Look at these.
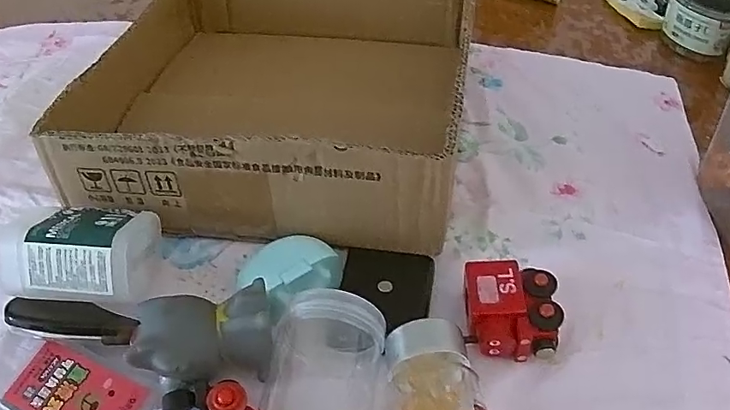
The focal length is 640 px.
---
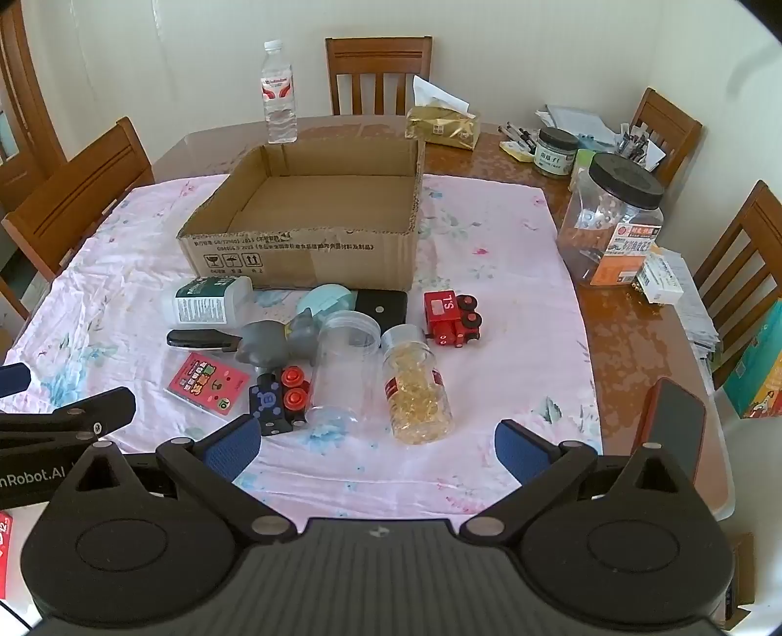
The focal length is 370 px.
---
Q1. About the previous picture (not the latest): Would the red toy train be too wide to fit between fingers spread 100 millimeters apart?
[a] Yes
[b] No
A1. b

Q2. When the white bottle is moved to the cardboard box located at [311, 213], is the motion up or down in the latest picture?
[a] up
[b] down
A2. b

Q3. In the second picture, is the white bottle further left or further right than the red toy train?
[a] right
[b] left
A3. b

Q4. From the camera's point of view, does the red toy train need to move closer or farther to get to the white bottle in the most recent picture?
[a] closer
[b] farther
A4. b

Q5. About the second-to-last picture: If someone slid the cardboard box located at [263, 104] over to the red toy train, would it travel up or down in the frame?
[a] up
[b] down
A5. b

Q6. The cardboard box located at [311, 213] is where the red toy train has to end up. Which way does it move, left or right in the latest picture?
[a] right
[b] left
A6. b

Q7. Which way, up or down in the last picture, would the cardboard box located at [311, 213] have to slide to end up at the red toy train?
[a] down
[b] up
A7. a

